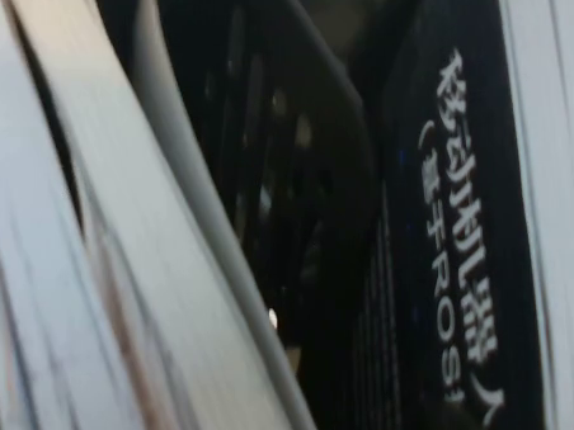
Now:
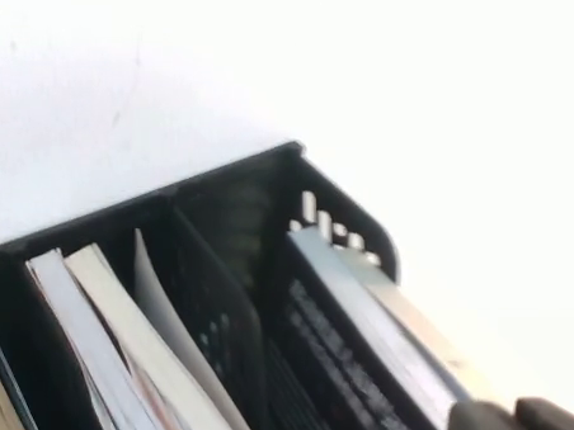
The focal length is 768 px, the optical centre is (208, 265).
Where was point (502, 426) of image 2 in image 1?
on the gripper
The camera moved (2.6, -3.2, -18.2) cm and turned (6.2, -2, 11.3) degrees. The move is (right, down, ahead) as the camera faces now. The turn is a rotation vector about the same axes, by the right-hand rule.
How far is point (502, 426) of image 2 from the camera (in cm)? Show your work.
In image 1: it moves with the camera, so can't triangulate
Depth: about 10.0 cm
